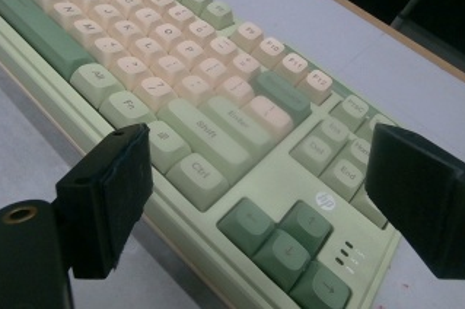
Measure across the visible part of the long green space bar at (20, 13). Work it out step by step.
Physical span ≈ 1.7 cm
Edges: (11, 24), (32, 1)
Span in the image = √((32 − 11)² + (24 − 1)²) = 31 px
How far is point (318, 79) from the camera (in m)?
0.20
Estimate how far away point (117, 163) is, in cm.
7.3
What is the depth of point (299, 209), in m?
0.14
